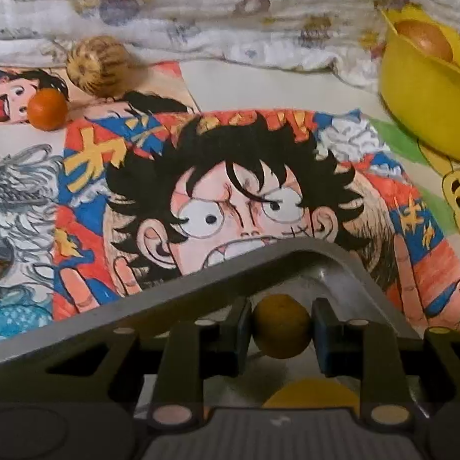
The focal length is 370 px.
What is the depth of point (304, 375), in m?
0.183
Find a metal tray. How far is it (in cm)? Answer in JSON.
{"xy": [318, 253], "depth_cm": 22.5}
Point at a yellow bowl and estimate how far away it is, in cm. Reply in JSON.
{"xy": [443, 110], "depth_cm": 30.7}
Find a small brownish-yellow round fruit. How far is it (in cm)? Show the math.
Location: (282, 331)
Edges: (281, 294), (281, 359)
Apparent size = 359 - 294 = 65 px
Physical size ≈ 2.7 cm
Distance from the camera = focal length × physical size / apparent size = 370 × 2.7 / 65 = 15.4 cm
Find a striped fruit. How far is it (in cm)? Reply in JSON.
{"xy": [94, 66], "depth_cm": 25.1}
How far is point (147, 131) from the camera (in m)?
0.266
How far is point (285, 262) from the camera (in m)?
0.218
